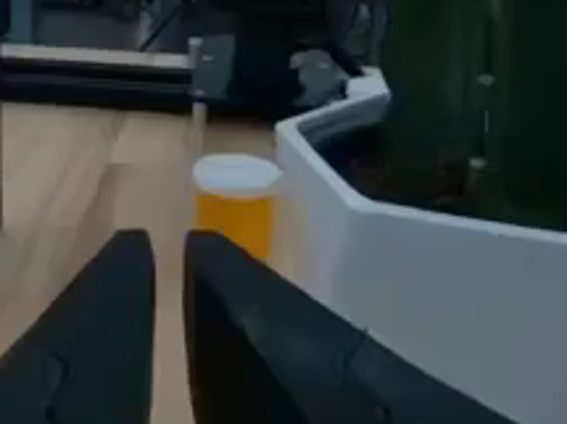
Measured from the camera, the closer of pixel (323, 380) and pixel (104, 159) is pixel (323, 380).
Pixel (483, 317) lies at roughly 26.4 cm from the camera.
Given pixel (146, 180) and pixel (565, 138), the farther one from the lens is pixel (146, 180).
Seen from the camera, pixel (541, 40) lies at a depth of 26.7 cm.
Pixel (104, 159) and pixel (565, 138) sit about 40.5 cm from each other.
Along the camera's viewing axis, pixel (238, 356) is 8.4 cm out.
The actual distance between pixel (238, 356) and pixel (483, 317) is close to 19.1 cm.
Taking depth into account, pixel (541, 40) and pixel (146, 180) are 37.2 cm apart.
